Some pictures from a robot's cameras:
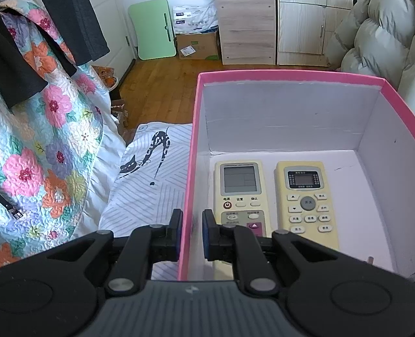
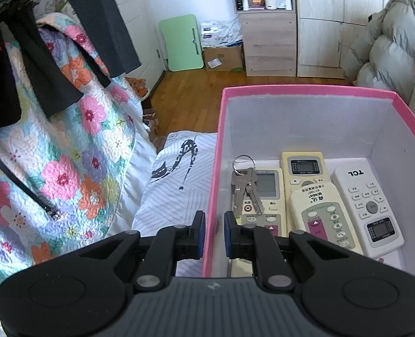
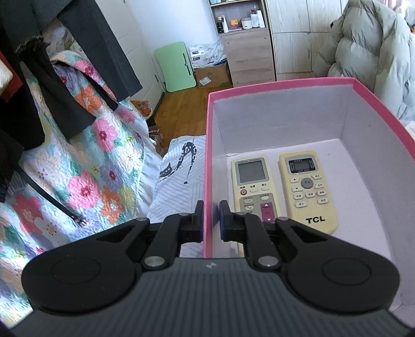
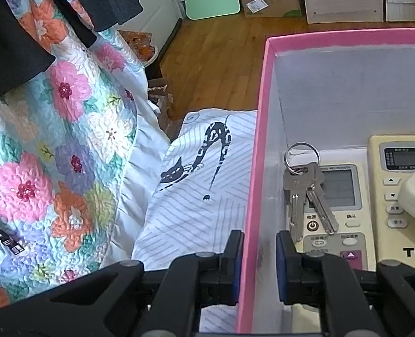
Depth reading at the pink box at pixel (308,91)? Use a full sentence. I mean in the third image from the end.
The pink box at pixel (308,91) sits 19.8 cm from the camera.
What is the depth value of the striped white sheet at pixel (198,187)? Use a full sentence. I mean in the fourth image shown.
The striped white sheet at pixel (198,187) has a depth from the camera of 27.9 cm.
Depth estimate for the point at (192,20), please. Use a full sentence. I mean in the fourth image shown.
The picture puts the point at (192,20) at a depth of 220.9 cm.
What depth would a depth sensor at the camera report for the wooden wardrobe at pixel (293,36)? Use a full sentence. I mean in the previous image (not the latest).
The z-distance from the camera to the wooden wardrobe at pixel (293,36) is 138.0 cm.
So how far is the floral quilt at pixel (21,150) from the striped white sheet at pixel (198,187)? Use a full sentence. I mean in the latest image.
The Euclidean distance from the floral quilt at pixel (21,150) to the striped white sheet at pixel (198,187) measures 54.4 cm.
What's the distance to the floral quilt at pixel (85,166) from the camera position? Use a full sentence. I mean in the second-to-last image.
Seen from the camera, the floral quilt at pixel (85,166) lies at a depth of 66.3 cm.
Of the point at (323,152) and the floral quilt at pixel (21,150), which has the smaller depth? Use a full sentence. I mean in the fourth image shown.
Looking at the point at (323,152) and the floral quilt at pixel (21,150), the camera sits closer to the point at (323,152).
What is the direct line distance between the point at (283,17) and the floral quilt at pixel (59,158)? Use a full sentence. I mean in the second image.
The distance separating the point at (283,17) and the floral quilt at pixel (59,158) is roughly 171.0 cm.
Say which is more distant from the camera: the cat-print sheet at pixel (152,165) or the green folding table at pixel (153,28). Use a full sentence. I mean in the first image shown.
Measured from the camera, the farther of the cat-print sheet at pixel (152,165) and the green folding table at pixel (153,28) is the green folding table.
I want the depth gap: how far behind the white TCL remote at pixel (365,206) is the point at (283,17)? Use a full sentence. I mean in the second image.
With the white TCL remote at pixel (365,206) set to zero depth, the point at (283,17) sits at 116.5 cm.
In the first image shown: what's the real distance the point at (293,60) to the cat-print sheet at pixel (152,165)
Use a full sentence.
Taking depth into account, the point at (293,60) and the cat-print sheet at pixel (152,165) are 185.3 cm apart.
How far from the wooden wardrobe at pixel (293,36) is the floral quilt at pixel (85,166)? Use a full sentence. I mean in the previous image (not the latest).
The distance separating the floral quilt at pixel (85,166) and the wooden wardrobe at pixel (293,36) is roughly 184.2 cm.
